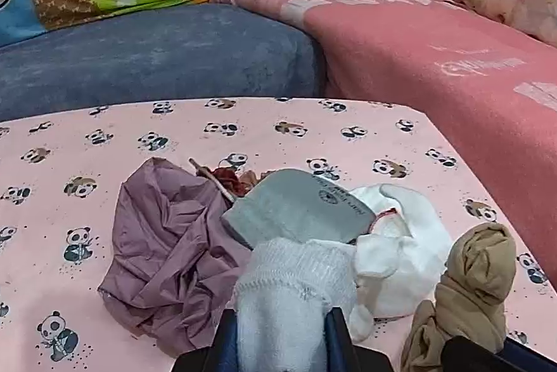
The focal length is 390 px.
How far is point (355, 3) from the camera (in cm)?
74.7
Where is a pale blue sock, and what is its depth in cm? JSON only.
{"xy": [294, 275], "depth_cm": 11.7}
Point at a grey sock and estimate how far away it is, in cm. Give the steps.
Position in the image: (301, 205)
Endpoints: (226, 211), (364, 203)
Span in pixels = √((364 - 226)² + (211 - 203)²) = 138 px
Physical span ≈ 9.3 cm
Distance = focal length × physical span / span in pixels = 390 × 9.3 / 138 = 26.3 cm
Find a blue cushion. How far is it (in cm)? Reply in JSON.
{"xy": [137, 59], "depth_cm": 58.3}
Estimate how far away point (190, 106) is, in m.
0.444
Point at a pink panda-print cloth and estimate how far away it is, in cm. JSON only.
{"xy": [22, 250], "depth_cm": 26.6}
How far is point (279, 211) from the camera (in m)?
0.242
